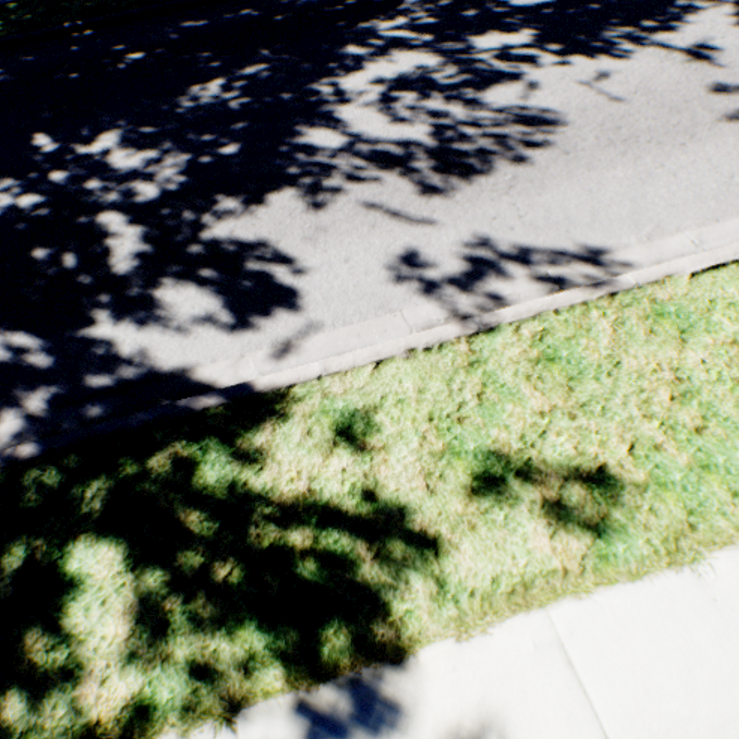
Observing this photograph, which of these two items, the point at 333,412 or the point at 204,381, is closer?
the point at 333,412

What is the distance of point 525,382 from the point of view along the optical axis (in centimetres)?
351

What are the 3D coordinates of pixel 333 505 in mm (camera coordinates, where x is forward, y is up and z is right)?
(3062, -882, -238)

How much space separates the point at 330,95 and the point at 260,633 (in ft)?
21.0

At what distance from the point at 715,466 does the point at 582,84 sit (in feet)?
16.9

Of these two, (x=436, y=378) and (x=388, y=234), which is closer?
(x=436, y=378)

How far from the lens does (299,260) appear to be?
4628 mm

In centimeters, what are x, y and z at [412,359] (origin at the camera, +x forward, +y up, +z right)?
(371, 8, 33)

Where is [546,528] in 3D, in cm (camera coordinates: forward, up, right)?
(290, -96, 106)

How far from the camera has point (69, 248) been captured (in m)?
4.99

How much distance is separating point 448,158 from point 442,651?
190 inches

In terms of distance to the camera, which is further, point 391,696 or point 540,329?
point 540,329

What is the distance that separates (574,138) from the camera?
5.44 metres

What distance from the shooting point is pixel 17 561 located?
2982 mm

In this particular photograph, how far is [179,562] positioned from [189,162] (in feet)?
15.6

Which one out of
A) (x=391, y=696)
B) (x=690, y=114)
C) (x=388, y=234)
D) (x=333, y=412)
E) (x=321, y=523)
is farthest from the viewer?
(x=690, y=114)

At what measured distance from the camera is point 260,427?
3438 millimetres

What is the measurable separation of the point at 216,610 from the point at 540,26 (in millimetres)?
8445

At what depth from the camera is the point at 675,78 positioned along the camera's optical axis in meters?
6.00

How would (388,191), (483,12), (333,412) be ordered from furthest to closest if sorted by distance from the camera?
1. (483,12)
2. (388,191)
3. (333,412)

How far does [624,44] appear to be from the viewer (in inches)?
261

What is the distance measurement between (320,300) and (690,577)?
327cm

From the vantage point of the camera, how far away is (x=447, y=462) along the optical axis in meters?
3.19
